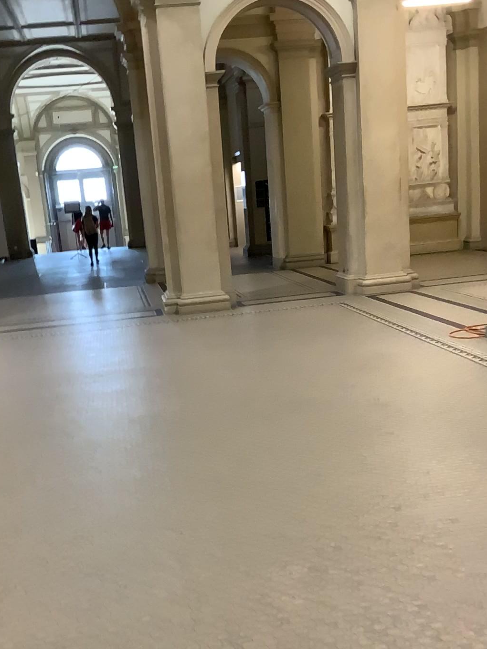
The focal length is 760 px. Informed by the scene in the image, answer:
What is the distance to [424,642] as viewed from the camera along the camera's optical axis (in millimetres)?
2572

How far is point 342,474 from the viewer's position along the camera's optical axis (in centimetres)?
413

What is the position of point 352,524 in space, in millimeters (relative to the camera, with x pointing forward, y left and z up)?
(3510, -505, -928)

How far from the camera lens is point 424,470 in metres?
4.12

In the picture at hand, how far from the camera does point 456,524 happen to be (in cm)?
346

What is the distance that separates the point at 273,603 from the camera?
285 cm

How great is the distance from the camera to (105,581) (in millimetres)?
3104

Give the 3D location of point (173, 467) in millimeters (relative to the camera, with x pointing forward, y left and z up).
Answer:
(4413, 408, -839)

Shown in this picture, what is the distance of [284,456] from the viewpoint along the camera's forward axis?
4469 mm

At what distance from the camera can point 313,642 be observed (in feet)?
8.52

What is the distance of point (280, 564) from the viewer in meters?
3.17

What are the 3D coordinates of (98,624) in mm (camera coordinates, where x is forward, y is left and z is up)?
(2783, 543, -1127)

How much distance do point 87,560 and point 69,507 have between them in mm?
658
